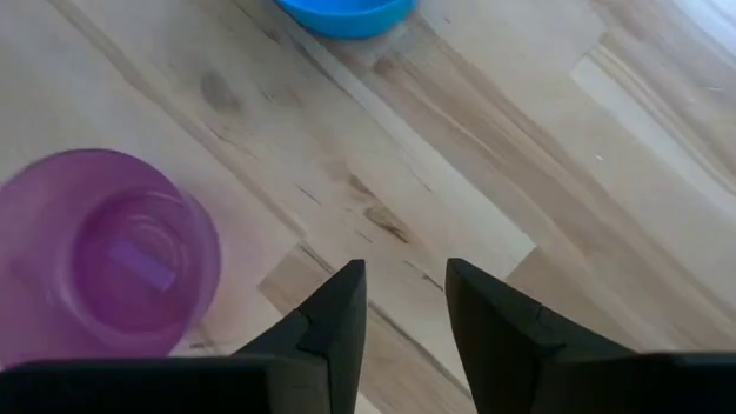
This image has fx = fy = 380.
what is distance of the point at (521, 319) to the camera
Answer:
2.7 inches
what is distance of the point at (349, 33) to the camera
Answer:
8.7 inches
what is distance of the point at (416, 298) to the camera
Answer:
8.7 inches
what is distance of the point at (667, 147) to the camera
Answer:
8.7 inches
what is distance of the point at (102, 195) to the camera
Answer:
9.1 inches
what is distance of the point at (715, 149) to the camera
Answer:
8.6 inches
